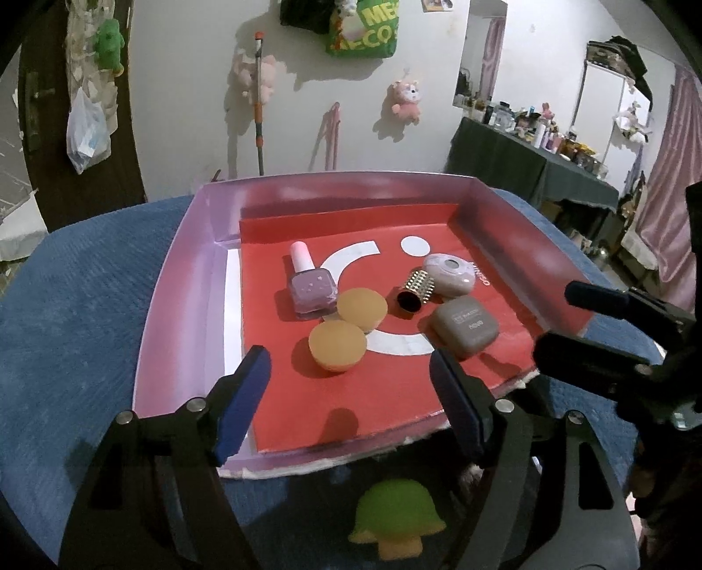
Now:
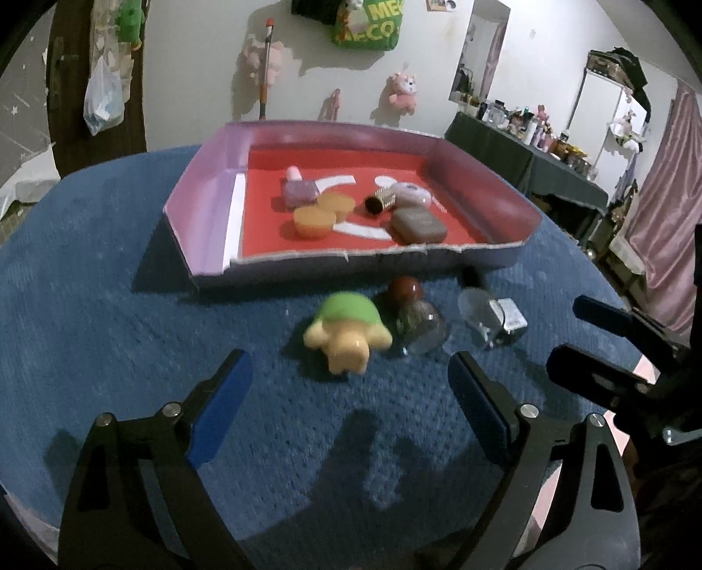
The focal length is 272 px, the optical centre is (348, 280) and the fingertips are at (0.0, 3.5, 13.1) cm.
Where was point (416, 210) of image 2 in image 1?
[461, 304]
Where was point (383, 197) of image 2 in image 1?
[418, 286]
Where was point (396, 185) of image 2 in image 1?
[432, 259]
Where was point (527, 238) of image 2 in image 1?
[585, 327]
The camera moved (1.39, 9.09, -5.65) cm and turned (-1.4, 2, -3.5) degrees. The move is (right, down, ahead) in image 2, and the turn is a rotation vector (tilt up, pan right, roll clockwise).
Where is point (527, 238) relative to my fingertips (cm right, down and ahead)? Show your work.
Same point in image 1: (585, 327)
Lens distortion: too large to triangulate
Estimated depth ≈ 22.7 cm
Right of the camera ≈ 17.9 cm
Down from the camera ≈ -4.2 cm
From the fingertips = (right, down, depth) − fingertips = (17.9, -4.2, 22.7) − (0.0, 3.5, 13.1) = (17.9, -7.7, 9.6) cm
Between the fingers? no
